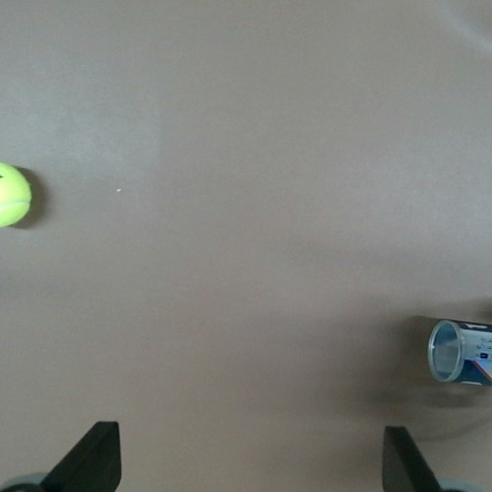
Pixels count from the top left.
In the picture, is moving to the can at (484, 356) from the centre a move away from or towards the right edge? towards
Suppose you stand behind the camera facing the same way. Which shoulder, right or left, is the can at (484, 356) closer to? right
